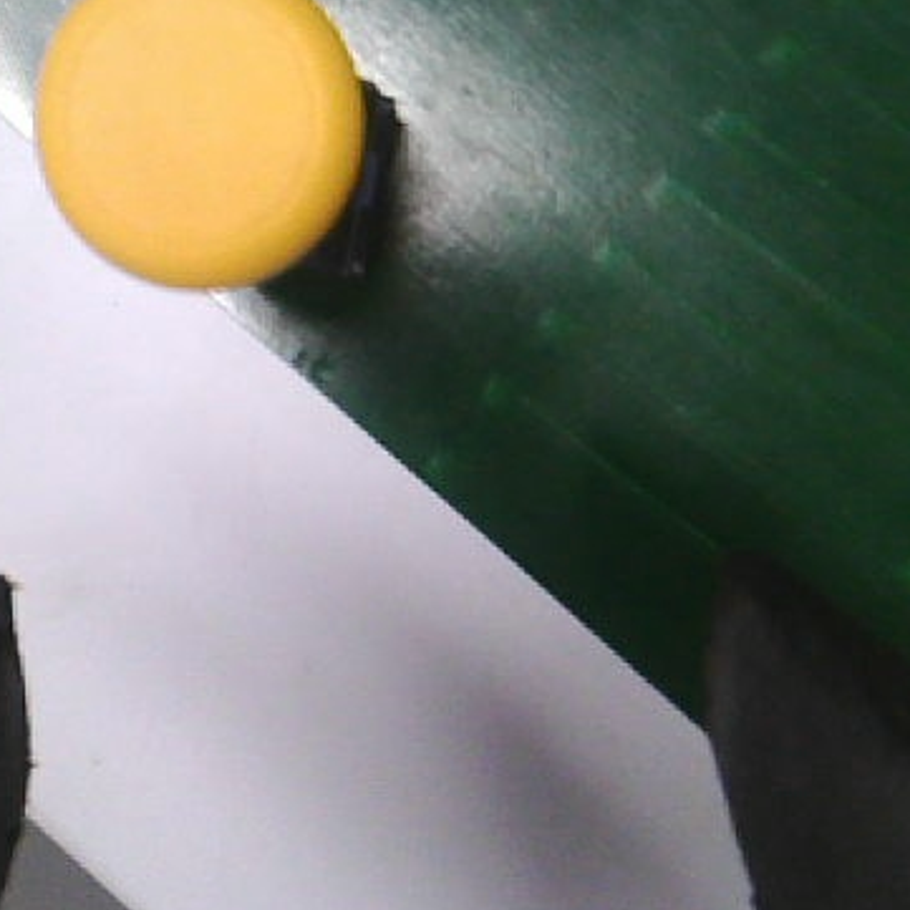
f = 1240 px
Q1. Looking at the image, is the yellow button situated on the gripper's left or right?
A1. left

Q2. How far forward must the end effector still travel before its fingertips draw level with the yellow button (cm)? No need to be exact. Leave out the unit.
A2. 2

